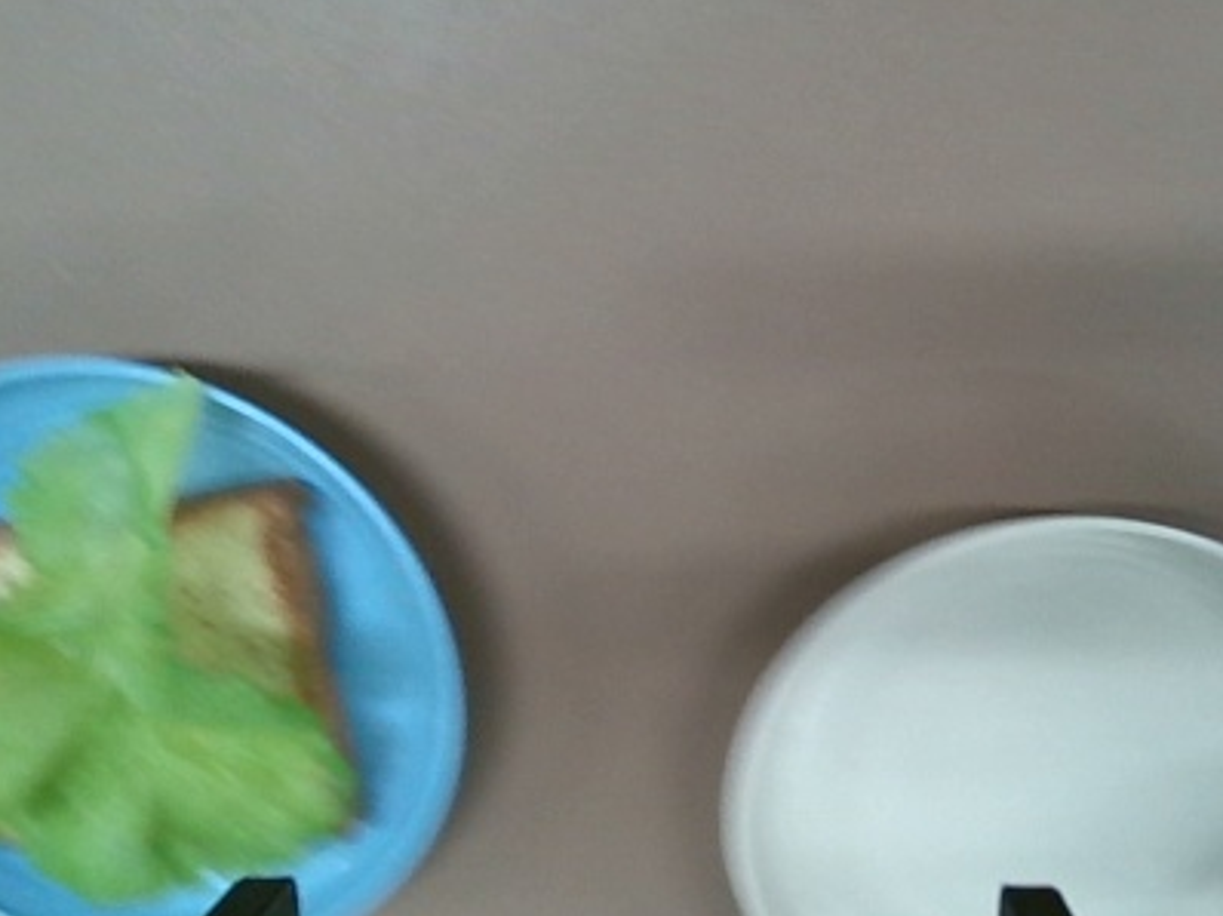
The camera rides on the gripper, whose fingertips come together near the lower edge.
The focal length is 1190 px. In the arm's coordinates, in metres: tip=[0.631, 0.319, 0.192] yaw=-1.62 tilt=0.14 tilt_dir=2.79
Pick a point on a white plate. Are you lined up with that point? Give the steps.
White plate: pixel (1052, 788)
Where the gripper would land: (723, 514)
Error right in the picture ≈ 0.104 m
Error up in the picture ≈ -0.089 m
Picture right, in the arm's axes = (cos(yaw), sin(yaw)) = (cos(-1.62), sin(-1.62)) = (-0.049, -0.999)
Picture up, in the arm's axes = (-sin(yaw), cos(yaw)) = (0.999, -0.049)
Move = error right × picture right + error up × picture up = 0.104 × (-0.049, -0.999) + (-0.089) × (0.999, -0.049) = (-0.094, -0.100) m
Target = tip + move = (0.631, 0.319) + (-0.094, -0.100) = (0.537, 0.219) m
Length of the move = √((-0.094)² + (-0.100)²) = 0.137 m
Lined up (within 0.02 m)? 0.137 ≥ 0.02, so no
